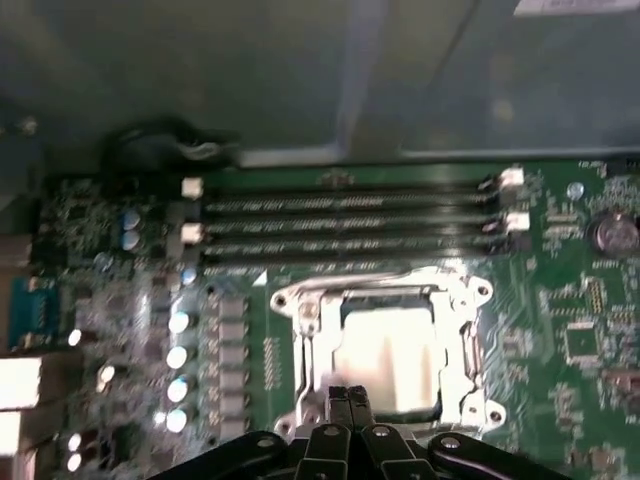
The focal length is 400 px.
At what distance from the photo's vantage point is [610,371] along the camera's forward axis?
181 millimetres

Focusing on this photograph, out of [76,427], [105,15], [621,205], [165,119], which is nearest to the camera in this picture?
[105,15]

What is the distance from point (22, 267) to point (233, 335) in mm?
91

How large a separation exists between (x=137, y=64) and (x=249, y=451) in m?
0.111

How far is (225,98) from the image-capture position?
13.7 centimetres

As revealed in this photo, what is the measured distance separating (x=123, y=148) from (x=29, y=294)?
3.06 inches

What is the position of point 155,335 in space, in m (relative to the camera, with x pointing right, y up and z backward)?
(-0.074, -0.041, -0.178)

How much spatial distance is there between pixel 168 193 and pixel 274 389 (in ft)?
0.340

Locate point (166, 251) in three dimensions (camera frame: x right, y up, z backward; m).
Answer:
(-0.071, -0.003, -0.184)

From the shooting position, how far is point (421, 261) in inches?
7.28

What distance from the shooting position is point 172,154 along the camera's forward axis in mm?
176

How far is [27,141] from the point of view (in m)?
0.143

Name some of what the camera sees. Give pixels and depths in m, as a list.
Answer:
- cpu cover [375, 290]: 0.180 m

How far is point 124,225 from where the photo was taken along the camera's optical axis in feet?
0.588

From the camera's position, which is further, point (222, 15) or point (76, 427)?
point (76, 427)

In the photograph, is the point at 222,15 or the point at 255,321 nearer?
the point at 222,15

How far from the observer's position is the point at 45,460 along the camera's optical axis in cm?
16.1

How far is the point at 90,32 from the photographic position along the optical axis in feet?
0.332
